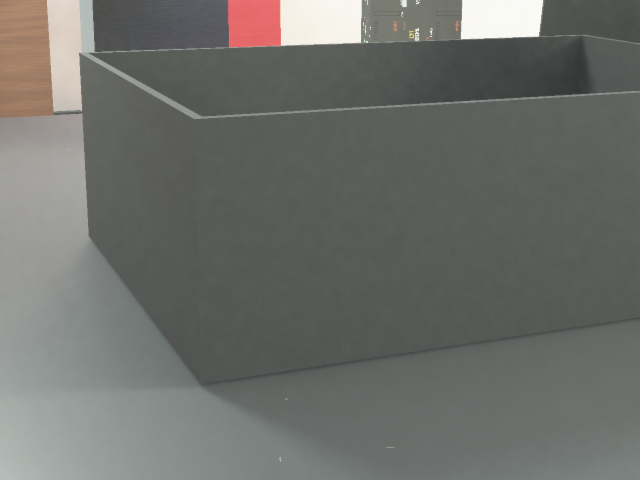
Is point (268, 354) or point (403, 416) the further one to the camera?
point (268, 354)

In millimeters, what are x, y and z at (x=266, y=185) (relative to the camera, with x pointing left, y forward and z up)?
(23, 479, 24)

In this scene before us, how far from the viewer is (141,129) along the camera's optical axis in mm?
551

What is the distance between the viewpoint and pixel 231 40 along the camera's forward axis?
2.861 m

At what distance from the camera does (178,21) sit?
2098mm

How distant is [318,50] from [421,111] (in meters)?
0.261

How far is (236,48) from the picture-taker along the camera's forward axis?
0.723 meters

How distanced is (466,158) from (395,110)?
4.5cm

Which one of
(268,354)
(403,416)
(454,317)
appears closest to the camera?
(403,416)

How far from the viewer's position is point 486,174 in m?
0.521

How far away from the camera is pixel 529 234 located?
1.771 feet

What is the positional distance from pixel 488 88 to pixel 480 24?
293.7 centimetres

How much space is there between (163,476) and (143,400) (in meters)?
0.071

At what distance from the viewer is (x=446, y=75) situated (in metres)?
0.788

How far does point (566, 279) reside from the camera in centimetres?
55.6

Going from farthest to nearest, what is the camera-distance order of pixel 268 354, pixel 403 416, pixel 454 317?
pixel 454 317 > pixel 268 354 > pixel 403 416

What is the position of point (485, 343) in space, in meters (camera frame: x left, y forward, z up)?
(-0.083, 0.547, -0.052)

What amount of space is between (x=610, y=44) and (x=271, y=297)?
414 mm

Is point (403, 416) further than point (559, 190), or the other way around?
point (559, 190)

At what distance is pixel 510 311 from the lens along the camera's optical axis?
21.56 inches

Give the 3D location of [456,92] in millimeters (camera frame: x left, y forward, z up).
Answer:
(-99, 795, 107)

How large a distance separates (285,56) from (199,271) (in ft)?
0.969
